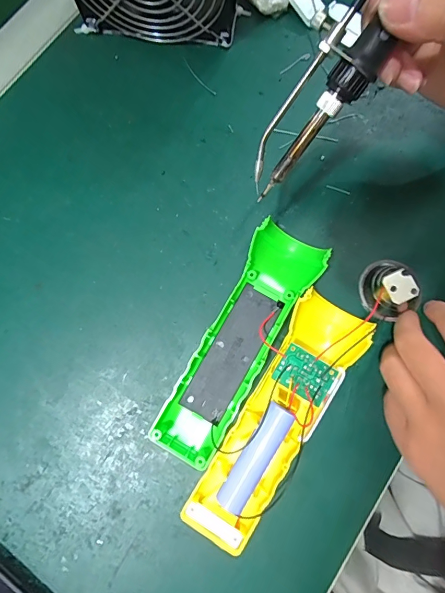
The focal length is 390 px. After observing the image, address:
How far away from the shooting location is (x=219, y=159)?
0.298 m

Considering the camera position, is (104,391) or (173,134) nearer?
(104,391)

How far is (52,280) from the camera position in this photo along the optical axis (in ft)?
0.946

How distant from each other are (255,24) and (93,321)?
0.274 metres

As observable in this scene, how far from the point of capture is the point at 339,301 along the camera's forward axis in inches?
10.84

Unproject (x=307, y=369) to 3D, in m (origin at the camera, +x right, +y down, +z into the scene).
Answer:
(0.054, 0.046, 0.246)

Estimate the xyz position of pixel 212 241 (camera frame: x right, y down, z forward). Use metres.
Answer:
(-0.007, -0.041, 0.289)

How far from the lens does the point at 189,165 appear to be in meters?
0.299

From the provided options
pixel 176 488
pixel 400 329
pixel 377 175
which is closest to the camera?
pixel 400 329

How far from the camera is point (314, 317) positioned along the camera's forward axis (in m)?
0.270

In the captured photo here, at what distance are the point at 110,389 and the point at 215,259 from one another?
11.7 centimetres

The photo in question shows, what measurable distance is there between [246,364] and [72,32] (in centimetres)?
30.3

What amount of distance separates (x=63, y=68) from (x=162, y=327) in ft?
0.736

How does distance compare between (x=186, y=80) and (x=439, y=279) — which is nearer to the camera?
(x=439, y=279)

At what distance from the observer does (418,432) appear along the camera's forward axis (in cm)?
20.7

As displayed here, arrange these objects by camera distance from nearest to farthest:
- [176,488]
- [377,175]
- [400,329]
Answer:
[400,329] < [176,488] < [377,175]

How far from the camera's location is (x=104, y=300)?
11.22 inches

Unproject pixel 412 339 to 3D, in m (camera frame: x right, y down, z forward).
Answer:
(0.112, 0.025, 0.224)

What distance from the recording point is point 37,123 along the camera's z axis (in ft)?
1.001

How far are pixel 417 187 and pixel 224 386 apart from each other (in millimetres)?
210

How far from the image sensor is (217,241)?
28.9 cm

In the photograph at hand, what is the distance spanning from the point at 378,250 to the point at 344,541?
0.198m

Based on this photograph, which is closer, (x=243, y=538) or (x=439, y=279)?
(x=243, y=538)
